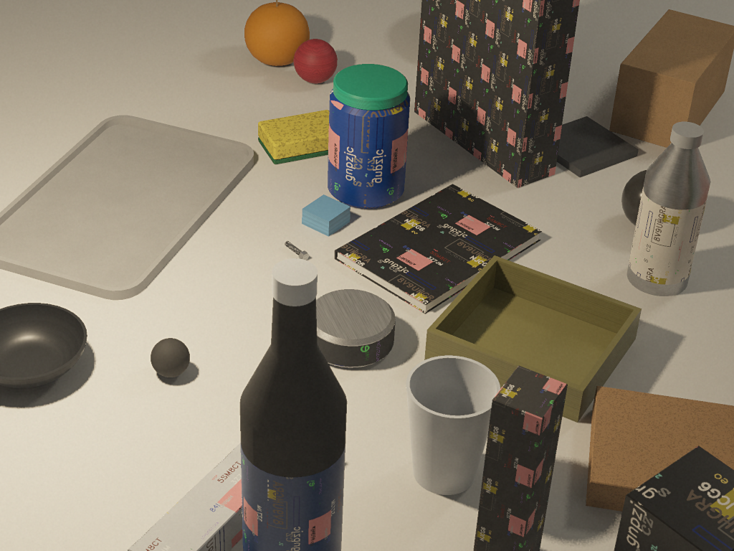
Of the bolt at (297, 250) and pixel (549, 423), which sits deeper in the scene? The bolt at (297, 250).
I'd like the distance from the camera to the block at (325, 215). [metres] 1.44 m.
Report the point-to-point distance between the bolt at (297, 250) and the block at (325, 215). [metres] 0.06 m.
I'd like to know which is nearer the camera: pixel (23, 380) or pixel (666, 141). Pixel (23, 380).
